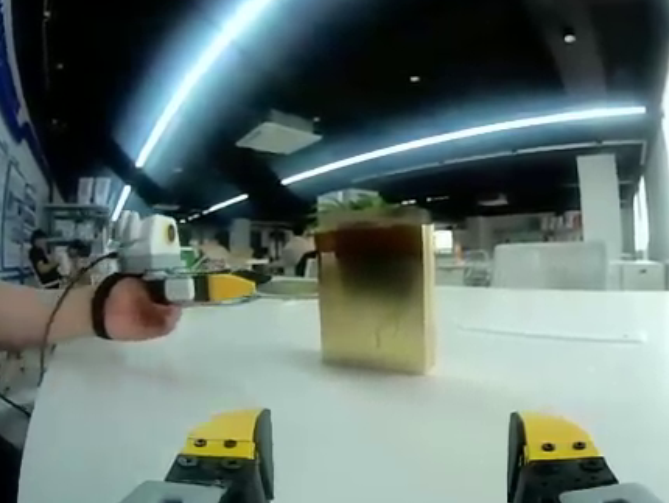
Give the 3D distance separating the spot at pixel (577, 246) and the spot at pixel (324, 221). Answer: Looks like 0.99 m.
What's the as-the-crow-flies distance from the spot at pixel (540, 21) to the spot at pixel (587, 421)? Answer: Straight line: 3.04 m.
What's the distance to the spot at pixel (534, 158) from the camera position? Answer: I'd estimate 4.32 m.
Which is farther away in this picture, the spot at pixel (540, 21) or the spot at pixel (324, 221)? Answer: I'd go with the spot at pixel (540, 21).
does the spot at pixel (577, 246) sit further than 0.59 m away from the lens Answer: Yes.
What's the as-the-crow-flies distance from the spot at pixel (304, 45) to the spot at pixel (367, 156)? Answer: Close to 2.28 m.
